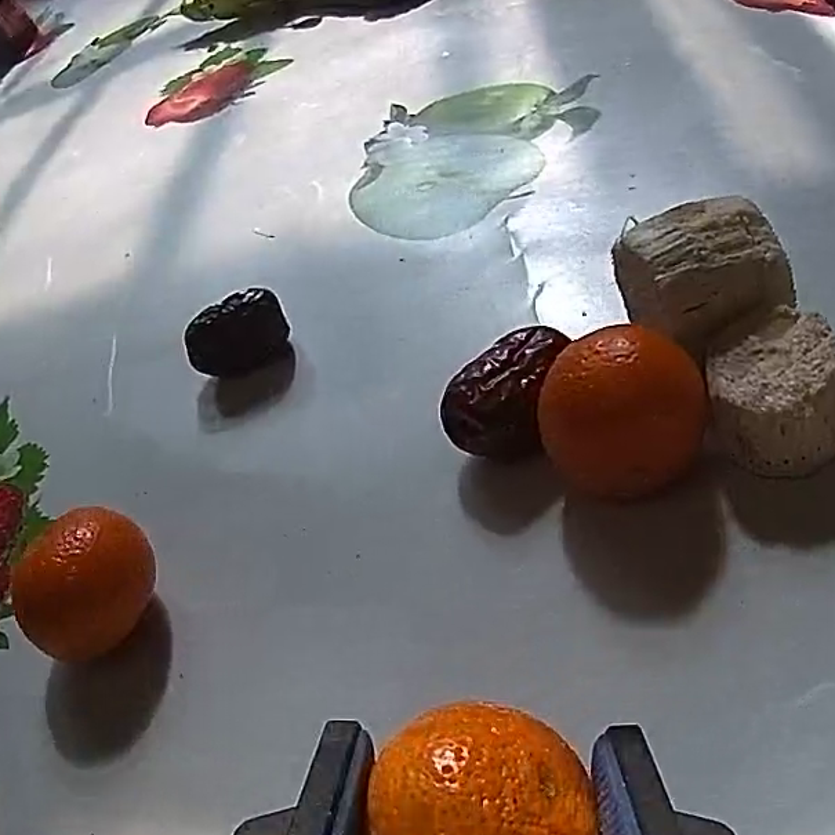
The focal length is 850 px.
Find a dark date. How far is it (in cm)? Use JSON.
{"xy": [490, 403], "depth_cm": 16.0}
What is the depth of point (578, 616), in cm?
14.8
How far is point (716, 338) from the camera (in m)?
0.152
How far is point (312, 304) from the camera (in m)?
0.218
